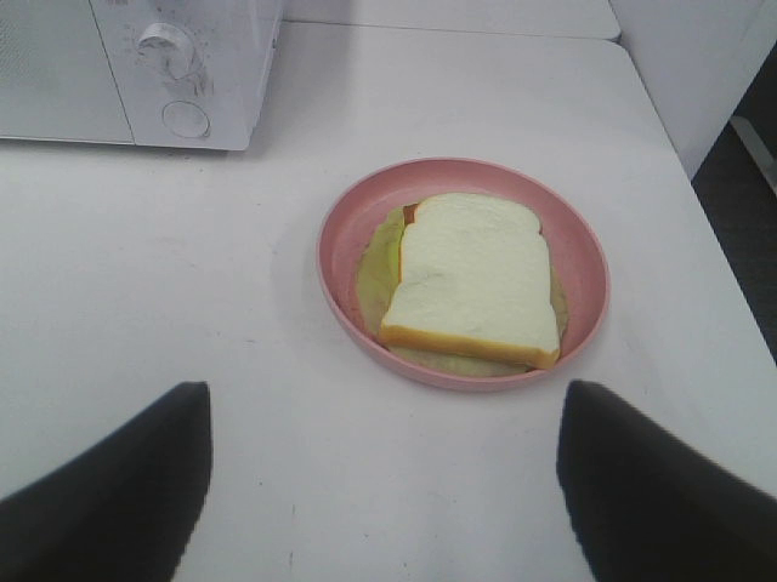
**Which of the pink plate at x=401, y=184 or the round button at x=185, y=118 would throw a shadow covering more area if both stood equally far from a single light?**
The pink plate.

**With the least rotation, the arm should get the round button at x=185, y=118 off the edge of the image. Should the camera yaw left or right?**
Right.

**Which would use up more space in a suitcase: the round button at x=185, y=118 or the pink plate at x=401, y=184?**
The pink plate.

